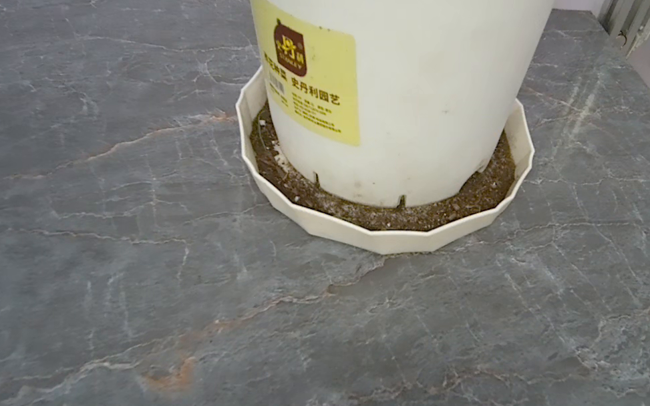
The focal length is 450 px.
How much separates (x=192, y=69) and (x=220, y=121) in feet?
0.18

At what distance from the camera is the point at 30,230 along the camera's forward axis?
230 mm

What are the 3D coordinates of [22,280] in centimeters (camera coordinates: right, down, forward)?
(-12.5, 3.1, 21.2)

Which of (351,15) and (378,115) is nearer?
(351,15)

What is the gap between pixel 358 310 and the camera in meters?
0.20

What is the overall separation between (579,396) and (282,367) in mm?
121

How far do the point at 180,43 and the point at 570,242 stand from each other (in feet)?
0.92

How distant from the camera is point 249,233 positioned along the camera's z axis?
0.23 metres

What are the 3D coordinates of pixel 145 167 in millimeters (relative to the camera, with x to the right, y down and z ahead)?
(-91, -16, 255)

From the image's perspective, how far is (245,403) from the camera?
0.568 feet

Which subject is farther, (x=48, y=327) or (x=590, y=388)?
(x=48, y=327)

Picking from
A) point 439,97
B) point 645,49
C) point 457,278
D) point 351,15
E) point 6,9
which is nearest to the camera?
point 351,15

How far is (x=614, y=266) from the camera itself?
0.675 feet

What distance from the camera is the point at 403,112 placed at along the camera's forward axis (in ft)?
0.61

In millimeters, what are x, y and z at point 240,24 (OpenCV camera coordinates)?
(-58, -121, 352)

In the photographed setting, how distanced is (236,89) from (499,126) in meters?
0.17

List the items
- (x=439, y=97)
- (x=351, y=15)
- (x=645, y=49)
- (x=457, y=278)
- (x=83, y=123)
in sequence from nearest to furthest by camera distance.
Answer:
(x=351, y=15), (x=439, y=97), (x=457, y=278), (x=83, y=123), (x=645, y=49)

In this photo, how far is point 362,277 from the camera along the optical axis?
206 mm

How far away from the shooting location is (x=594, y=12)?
15.59 inches

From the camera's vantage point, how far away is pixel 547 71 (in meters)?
0.32

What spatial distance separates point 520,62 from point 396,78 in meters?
0.06

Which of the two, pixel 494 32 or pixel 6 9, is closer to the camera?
pixel 494 32

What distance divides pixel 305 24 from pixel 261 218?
0.09 metres
